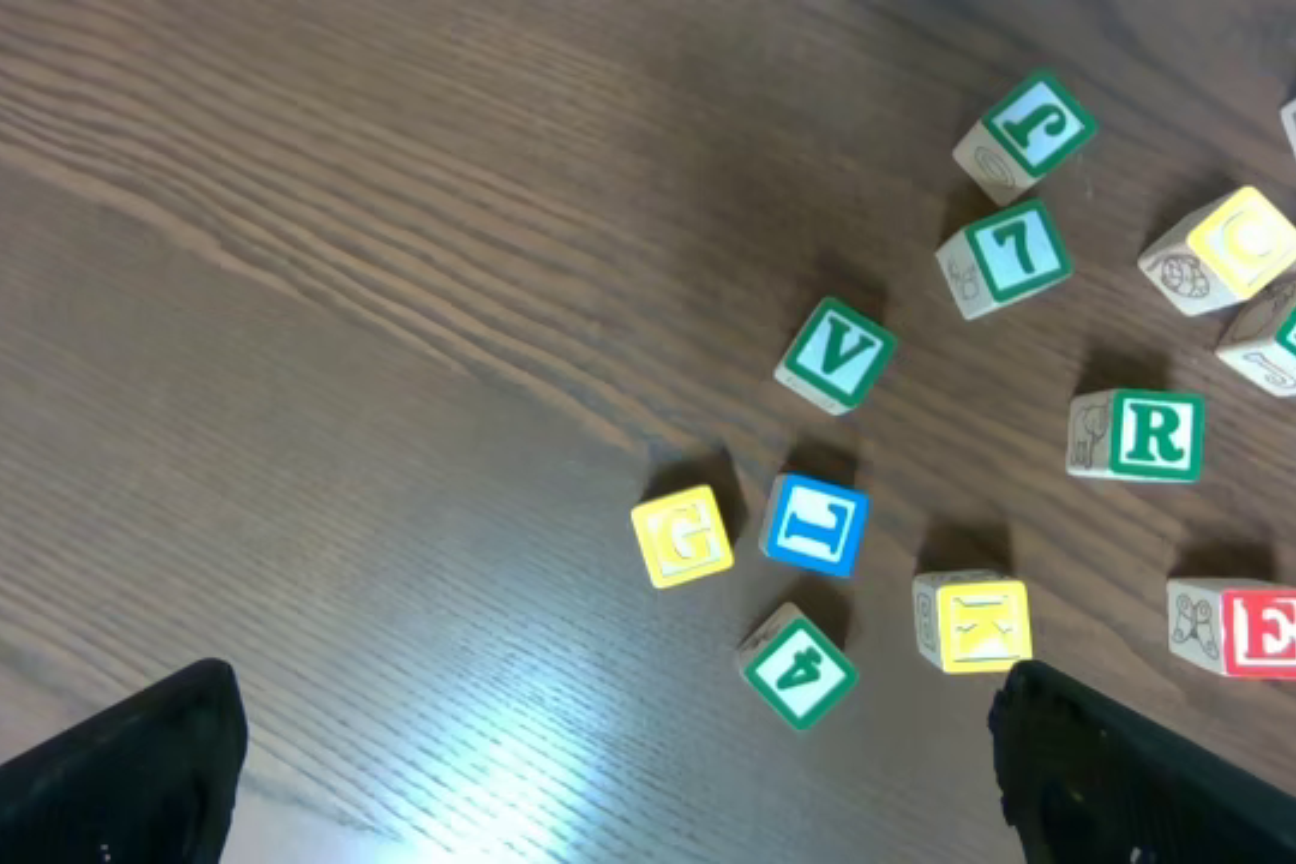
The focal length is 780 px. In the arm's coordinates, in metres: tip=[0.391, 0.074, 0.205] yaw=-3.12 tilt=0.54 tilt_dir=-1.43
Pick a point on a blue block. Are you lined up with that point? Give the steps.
Blue block: pixel (814, 524)
Going straight down, the gripper lands at: (642, 568)
Gap right in the picture: about 0.059 m
Gap up in the picture: about 0.017 m
Picture right, in the arm's axes = (cos(yaw), sin(yaw)) = (cos(-3.12), sin(-3.12)) = (-1.000, -0.022)
Picture up, in the arm's axes = (-sin(yaw), cos(yaw)) = (0.022, -1.000)
Move = gap right * picture right + gap up * picture up = 0.059 * (-1.000, -0.022) + 0.017 * (0.022, -1.000) = (-0.059, -0.018) m
Goal = tip + move = (0.391, 0.074) + (-0.059, -0.018) = (0.332, 0.056) m
Length of the move = sqrt((-0.059)^2 + (-0.018)^2) = 0.062 m
Lined up (within 0.02 m)? 0.062 >= 0.02, so no
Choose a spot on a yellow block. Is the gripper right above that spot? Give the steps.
Yellow block: pixel (682, 536)
Going straight down, the gripper lands at: (642, 568)
Gap right in the picture: about 0.013 m
Gap up in the picture: about 0.012 m
Picture right, in the arm's axes = (cos(yaw), sin(yaw)) = (cos(-3.12), sin(-3.12)) = (-1.000, -0.022)
Picture up, in the arm's axes = (-sin(yaw), cos(yaw)) = (0.022, -1.000)
Move = gap right * picture right + gap up * picture up = 0.013 * (-1.000, -0.022) + 0.012 * (0.022, -1.000) = (-0.013, -0.012) m
Goal = tip + move = (0.391, 0.074) + (-0.013, -0.012) = (0.378, 0.062) m
Length of the move = sqrt((-0.013)^2 + (-0.012)^2) = 0.018 m
Lined up (within 0.02 m)? 0.018 < 0.02, so yes
